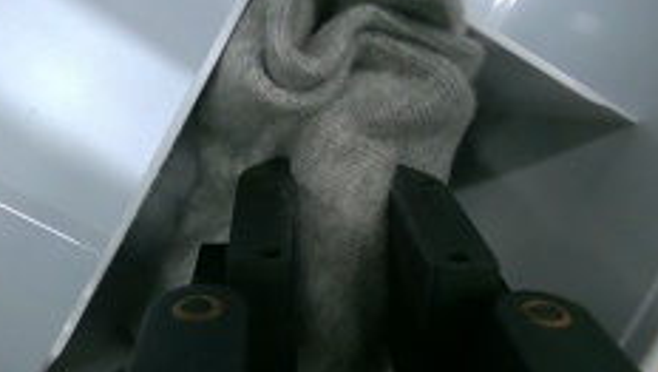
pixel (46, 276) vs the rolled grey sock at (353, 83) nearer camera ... The rolled grey sock at (353, 83)
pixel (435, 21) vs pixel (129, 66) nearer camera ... Pixel (435, 21)
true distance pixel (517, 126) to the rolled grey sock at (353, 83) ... 46 millimetres
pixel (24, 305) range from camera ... 100 millimetres
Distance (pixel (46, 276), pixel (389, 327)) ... 69 millimetres
